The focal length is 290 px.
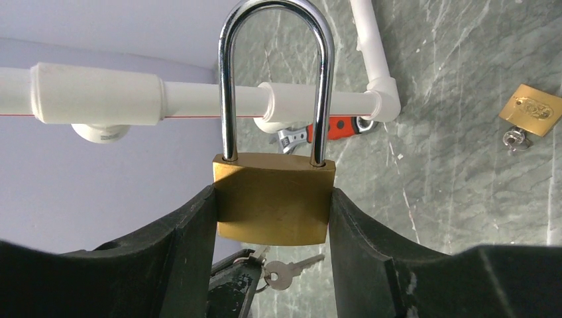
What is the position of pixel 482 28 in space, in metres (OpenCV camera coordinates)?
(0.185, -0.122, 0.268)

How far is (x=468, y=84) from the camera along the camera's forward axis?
279mm

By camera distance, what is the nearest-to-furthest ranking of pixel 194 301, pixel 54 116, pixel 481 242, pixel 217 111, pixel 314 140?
pixel 194 301
pixel 314 140
pixel 54 116
pixel 217 111
pixel 481 242

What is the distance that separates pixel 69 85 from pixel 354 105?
0.233m

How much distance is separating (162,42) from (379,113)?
0.643m

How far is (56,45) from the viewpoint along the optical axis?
2.209 ft

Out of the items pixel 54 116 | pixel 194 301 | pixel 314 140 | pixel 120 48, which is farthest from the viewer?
pixel 120 48

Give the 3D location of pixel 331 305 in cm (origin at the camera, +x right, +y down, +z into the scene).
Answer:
(7.3, 23.6, 45.6)

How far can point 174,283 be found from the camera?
83mm

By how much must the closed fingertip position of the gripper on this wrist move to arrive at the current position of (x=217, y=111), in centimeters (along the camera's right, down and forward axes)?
(-4.5, -5.2, 6.2)

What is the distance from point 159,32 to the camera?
2.284 feet

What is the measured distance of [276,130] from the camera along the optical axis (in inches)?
11.01

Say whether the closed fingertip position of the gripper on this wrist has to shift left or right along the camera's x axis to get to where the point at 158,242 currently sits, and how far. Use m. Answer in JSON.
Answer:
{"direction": "left", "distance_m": 0.028}

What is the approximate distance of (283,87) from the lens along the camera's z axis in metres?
0.239

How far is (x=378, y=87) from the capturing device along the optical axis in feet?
1.075

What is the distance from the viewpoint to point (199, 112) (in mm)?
204

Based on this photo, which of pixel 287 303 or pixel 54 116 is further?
pixel 287 303

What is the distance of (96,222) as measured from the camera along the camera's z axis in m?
0.608

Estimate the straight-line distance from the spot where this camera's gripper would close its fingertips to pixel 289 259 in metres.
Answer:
0.439

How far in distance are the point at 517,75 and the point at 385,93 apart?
11.7 centimetres

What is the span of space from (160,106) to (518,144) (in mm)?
288

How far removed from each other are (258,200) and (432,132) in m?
0.250

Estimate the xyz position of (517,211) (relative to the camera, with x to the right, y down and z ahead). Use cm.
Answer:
(20.3, 4.7, 24.9)

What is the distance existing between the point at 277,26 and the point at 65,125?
0.513 meters

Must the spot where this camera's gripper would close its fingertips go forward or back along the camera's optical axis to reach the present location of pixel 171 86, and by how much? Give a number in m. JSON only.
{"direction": "forward", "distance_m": 0.040}

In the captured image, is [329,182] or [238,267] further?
[238,267]

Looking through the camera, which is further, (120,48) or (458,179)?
(120,48)
